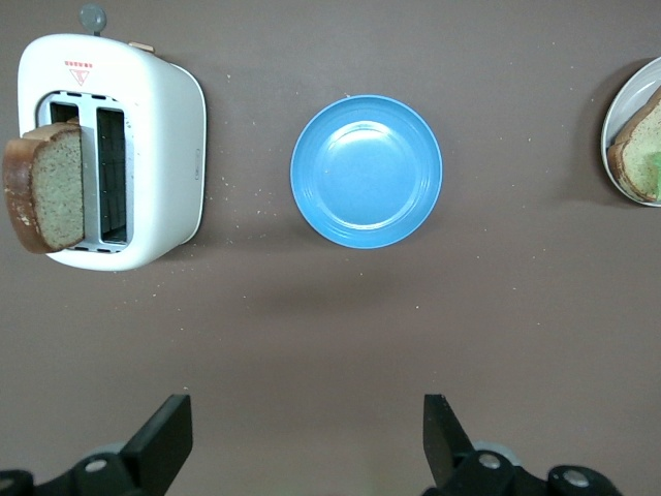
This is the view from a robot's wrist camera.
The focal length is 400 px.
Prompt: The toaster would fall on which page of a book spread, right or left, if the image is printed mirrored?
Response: Right.

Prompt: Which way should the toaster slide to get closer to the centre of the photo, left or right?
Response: Right.

